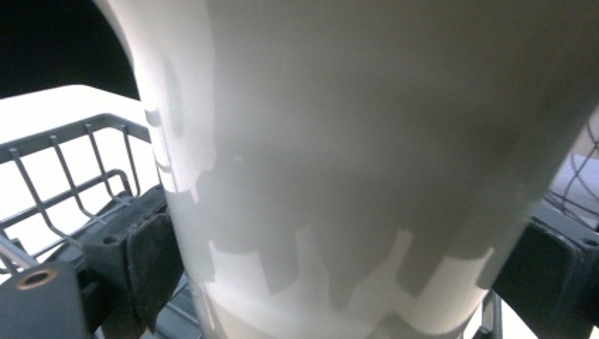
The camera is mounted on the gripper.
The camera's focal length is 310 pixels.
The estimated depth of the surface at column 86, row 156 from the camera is 35 centimetres.
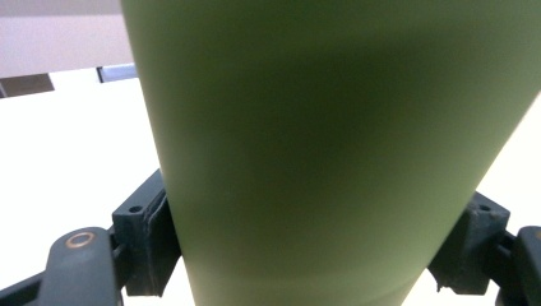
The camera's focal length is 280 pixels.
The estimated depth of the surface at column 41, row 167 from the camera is 23 centimetres.
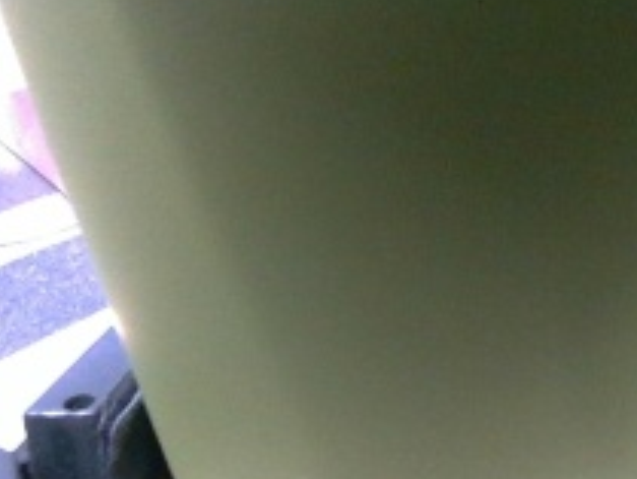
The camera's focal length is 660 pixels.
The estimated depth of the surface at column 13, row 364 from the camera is 37 centimetres.
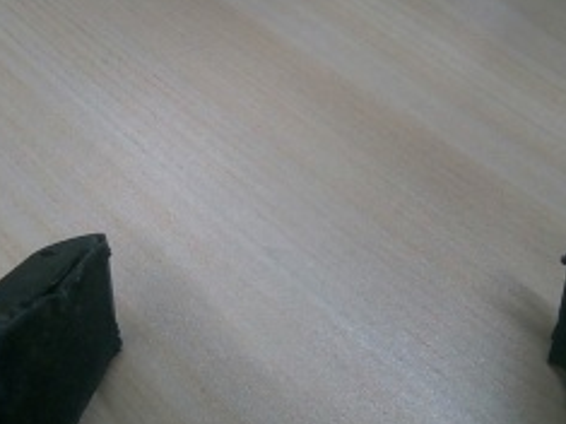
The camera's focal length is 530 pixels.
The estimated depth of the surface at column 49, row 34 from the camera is 15 centimetres.
